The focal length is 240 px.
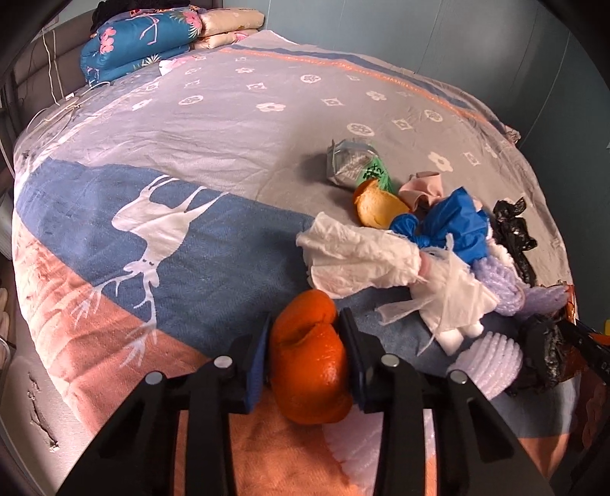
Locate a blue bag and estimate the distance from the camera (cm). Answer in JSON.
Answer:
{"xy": [453, 225], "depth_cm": 14.6}

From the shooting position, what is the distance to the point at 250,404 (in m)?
0.066

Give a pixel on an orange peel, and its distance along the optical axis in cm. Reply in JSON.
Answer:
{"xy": [309, 362], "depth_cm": 8.4}

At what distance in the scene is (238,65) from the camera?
43.1 centimetres

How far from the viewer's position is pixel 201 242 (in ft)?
0.513

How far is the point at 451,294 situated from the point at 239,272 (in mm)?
134

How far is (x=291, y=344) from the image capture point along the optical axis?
9.5 centimetres

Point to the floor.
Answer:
(23, 400)

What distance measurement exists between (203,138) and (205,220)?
15.0cm

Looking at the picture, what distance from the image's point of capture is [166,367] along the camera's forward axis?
10.2cm

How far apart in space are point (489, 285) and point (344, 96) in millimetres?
424

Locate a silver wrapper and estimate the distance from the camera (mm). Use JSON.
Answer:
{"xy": [351, 163], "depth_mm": 197}

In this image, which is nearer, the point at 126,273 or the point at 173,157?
the point at 126,273

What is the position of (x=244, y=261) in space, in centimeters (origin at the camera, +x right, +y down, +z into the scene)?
(-4.1, 0.1, 15.5)

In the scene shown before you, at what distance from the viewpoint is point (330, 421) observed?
8.1cm

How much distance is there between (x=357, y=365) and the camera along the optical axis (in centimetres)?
7.8

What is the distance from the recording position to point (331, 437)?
0.274 feet

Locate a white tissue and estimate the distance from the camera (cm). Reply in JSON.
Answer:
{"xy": [358, 255], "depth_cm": 12.6}

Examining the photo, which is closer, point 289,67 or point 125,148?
point 125,148

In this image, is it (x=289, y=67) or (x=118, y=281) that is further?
(x=289, y=67)

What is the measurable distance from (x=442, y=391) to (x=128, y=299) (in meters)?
0.173

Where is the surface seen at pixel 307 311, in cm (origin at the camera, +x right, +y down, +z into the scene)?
(0.1, 2.4, 10.6)
